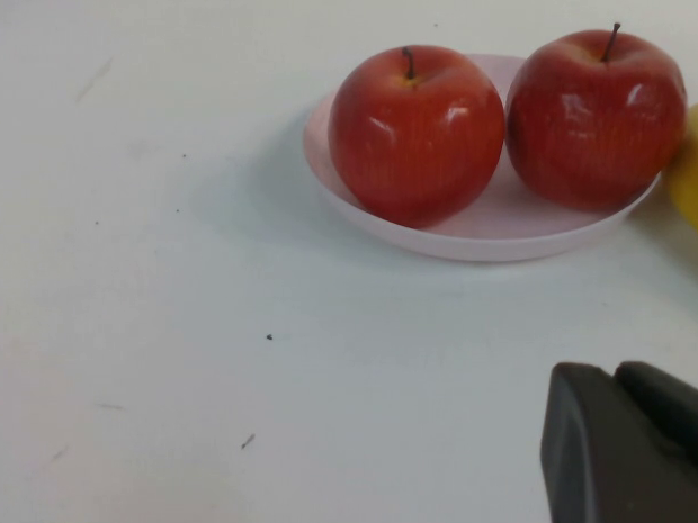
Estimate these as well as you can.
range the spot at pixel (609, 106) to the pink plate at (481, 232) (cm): 8.1
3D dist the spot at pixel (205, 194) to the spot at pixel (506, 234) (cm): 16.0
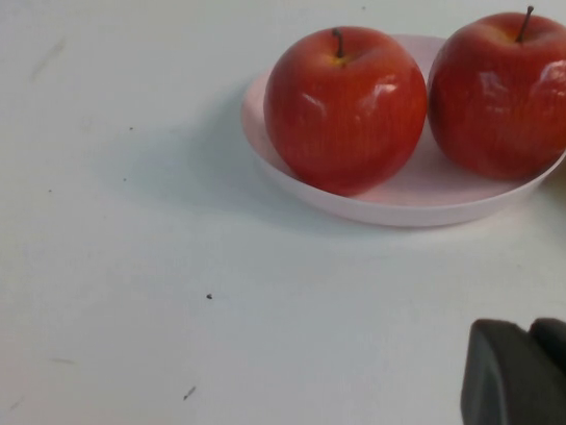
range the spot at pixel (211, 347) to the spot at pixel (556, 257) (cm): 16.2
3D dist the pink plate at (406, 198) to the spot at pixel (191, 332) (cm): 13.3
